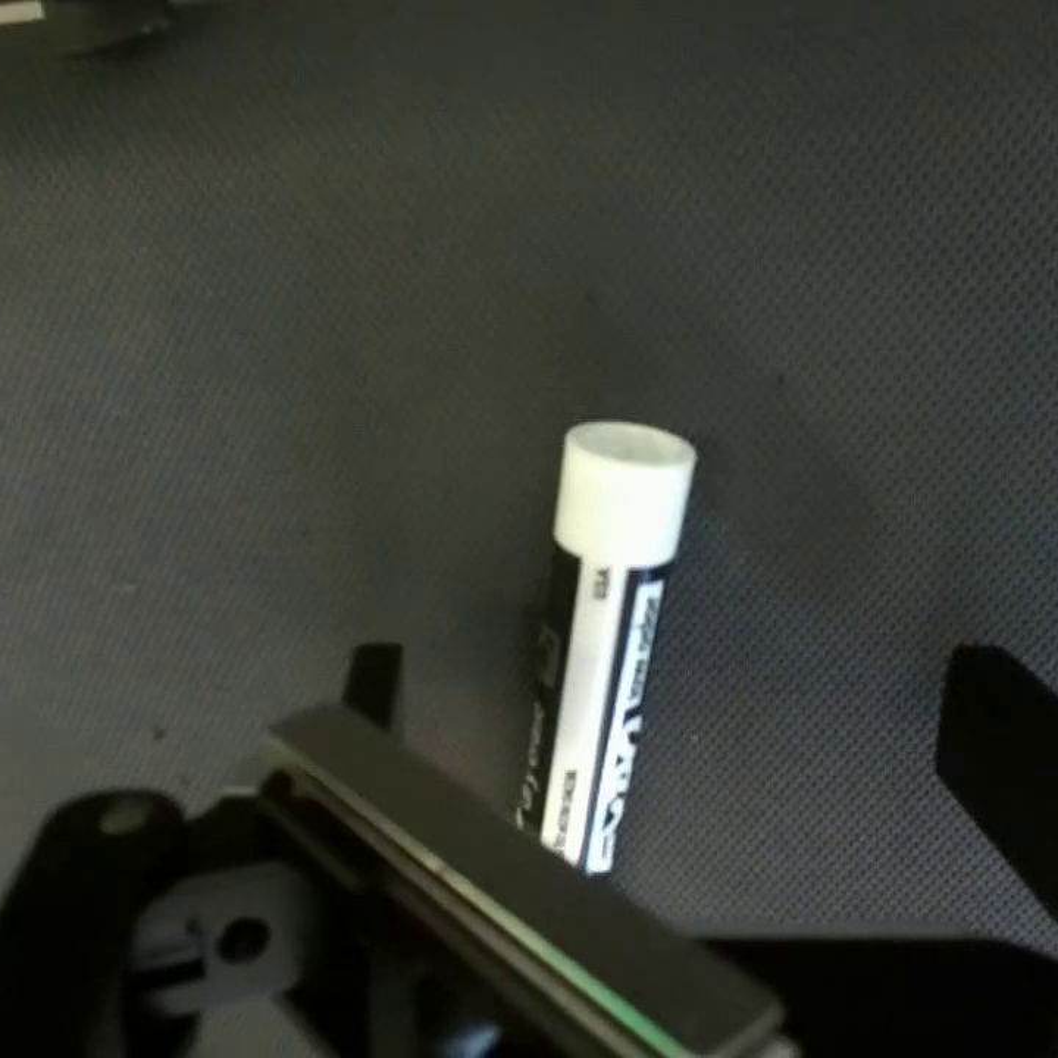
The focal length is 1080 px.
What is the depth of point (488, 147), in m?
0.16
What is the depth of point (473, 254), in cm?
16.6
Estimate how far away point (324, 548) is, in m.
0.19
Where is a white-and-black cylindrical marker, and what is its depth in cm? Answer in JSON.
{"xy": [629, 460], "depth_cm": 15.6}
